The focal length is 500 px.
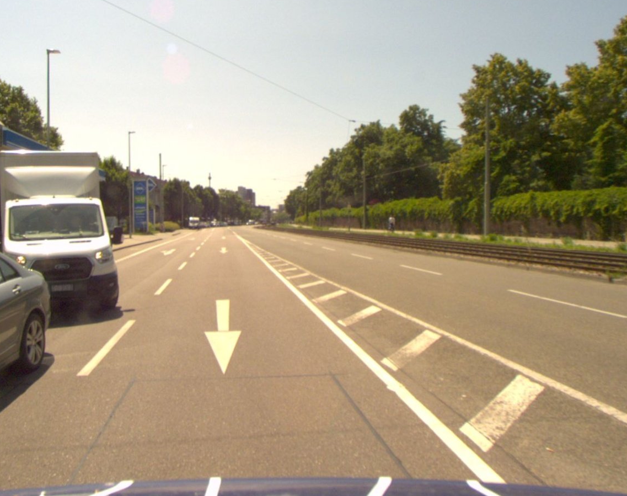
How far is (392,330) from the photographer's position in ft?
25.7

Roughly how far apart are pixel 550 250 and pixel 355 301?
18027 millimetres

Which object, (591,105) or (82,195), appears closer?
(82,195)

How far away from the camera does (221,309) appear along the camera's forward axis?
375 inches

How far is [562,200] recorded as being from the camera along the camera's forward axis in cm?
3425

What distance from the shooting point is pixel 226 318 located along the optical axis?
8.69 metres

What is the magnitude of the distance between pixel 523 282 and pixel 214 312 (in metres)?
8.43

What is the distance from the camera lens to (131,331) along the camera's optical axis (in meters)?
7.54

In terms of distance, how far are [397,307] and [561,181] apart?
4639 cm

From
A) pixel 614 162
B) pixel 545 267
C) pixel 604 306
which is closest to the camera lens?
pixel 604 306

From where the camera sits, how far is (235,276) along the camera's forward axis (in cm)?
1496

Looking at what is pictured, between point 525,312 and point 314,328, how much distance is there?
3907 mm

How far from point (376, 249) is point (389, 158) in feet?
139

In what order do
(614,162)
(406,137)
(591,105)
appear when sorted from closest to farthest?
(614,162)
(591,105)
(406,137)

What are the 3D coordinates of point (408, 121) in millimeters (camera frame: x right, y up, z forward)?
(12999, 18584, 77131)

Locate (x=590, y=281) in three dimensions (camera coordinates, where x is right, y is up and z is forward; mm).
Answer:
(6499, -773, 13874)

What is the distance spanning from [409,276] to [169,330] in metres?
8.82

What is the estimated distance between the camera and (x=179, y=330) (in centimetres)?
769

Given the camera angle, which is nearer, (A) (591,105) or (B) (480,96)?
(A) (591,105)

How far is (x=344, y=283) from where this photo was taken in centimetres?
1332

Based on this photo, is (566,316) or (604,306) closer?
(566,316)

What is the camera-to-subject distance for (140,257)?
75.9 ft

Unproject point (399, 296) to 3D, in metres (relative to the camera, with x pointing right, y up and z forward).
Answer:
(1.66, -1.00, 11.19)
